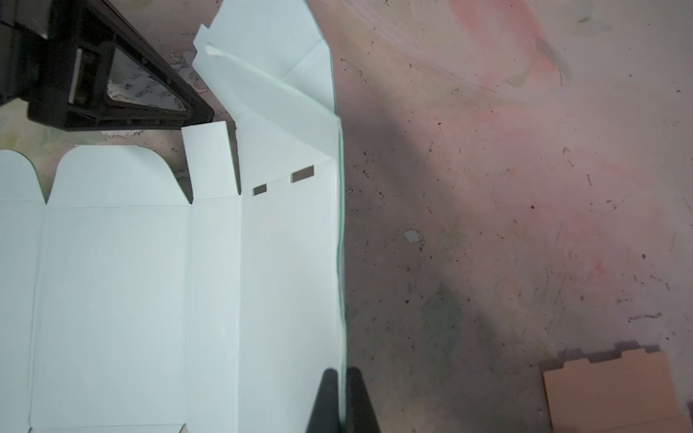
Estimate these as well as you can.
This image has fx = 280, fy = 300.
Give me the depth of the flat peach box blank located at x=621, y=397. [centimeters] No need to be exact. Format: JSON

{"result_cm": 20}

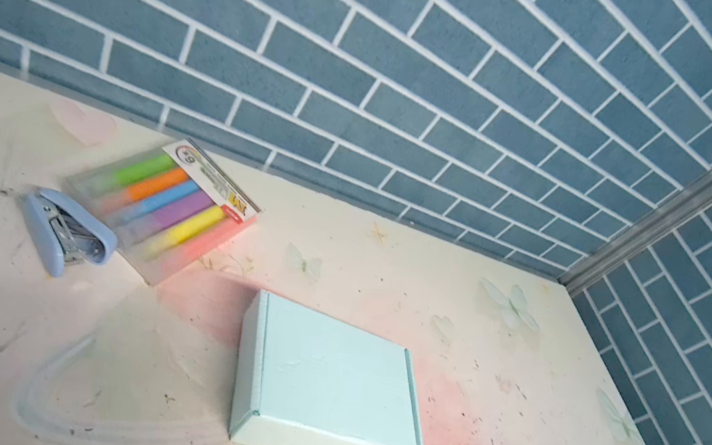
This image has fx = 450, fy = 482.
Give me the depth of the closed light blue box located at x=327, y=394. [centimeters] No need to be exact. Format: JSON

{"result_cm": 33}

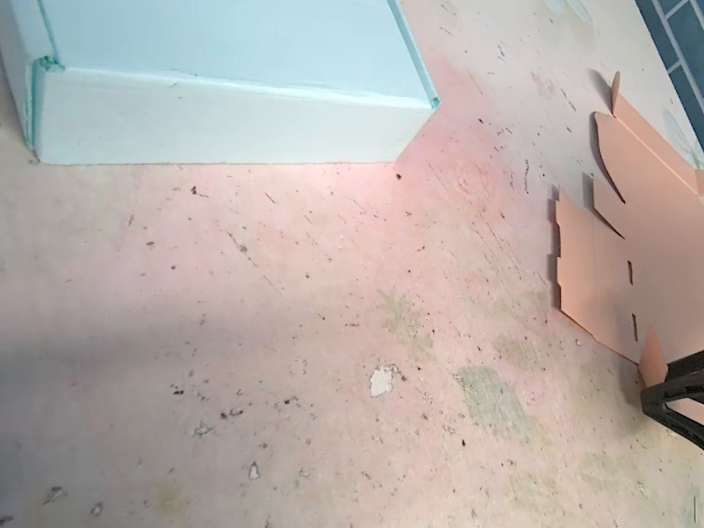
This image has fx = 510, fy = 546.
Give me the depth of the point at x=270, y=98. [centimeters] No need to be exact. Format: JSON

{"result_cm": 20}

